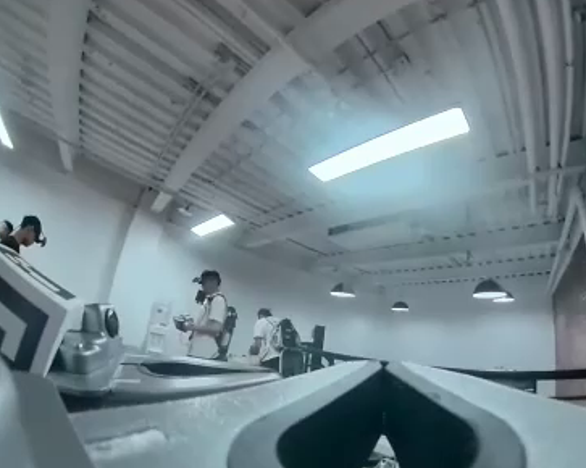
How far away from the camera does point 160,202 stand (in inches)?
153.46

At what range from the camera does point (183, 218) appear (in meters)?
4.658

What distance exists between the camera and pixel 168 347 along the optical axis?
12.863ft

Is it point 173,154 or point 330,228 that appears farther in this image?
point 330,228

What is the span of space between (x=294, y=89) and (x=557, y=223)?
3962 mm

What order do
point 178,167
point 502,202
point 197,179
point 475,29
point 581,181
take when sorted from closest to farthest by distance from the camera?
point 475,29, point 581,181, point 502,202, point 178,167, point 197,179

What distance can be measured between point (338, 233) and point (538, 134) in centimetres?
284.7

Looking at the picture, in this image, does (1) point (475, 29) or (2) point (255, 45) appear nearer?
(1) point (475, 29)

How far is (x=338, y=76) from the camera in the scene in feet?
5.369

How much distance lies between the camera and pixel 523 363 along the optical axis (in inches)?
139.86

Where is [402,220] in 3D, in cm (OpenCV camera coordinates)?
(141.4, -19.0, 297.7)

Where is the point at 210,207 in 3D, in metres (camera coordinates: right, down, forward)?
(-1.465, -0.463, 4.543)

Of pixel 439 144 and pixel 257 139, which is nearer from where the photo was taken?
pixel 439 144

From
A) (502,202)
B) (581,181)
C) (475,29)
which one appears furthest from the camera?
(502,202)

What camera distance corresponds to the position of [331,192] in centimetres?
323.2

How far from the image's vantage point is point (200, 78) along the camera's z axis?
6.500 ft

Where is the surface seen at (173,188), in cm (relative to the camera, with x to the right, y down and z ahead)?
(-158.9, -58.9, 332.1)

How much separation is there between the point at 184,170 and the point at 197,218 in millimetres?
1940

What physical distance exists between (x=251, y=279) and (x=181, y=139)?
10.711 ft

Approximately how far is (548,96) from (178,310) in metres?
5.538

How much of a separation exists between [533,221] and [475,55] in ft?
9.307

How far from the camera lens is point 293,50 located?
1219mm

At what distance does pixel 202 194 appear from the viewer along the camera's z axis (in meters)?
4.092
